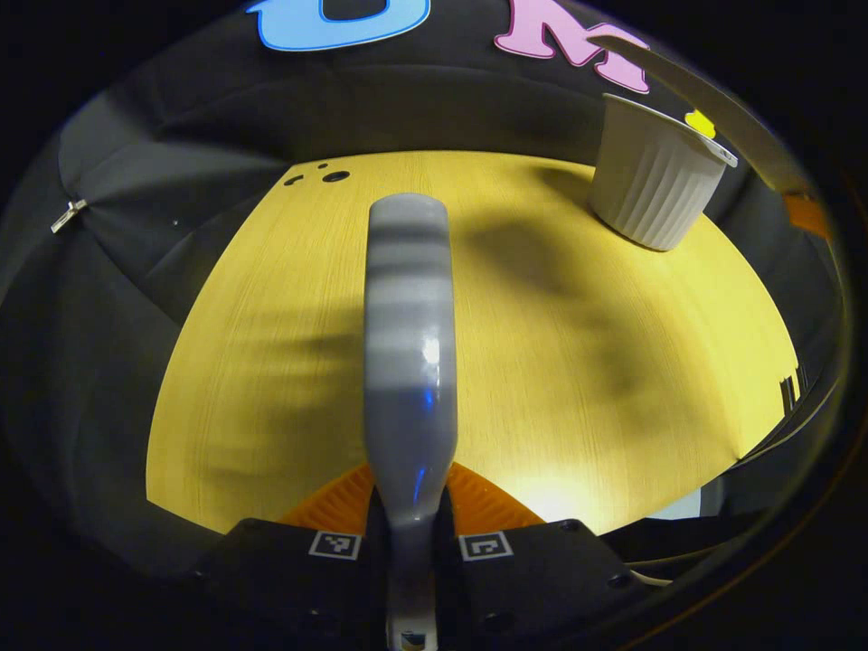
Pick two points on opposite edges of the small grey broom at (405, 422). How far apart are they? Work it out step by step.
True size ≈ 3.3 cm
Opposite edges: (365, 423), (457, 421)
Apparent size = √((457 - 365)² + (423 - 421)²) = 92 px
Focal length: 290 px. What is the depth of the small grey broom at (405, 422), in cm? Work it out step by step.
Depth = focal length × true size / apparent size = 290 × 3.3 / 92 = 10.4 cm
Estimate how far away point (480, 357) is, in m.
0.222
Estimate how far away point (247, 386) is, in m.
0.214
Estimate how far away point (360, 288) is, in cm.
27.0
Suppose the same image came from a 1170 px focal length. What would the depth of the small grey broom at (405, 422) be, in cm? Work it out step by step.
Depth = focal length × true size / apparent size = 1170 × 3.3 / 92 = 42.0 cm
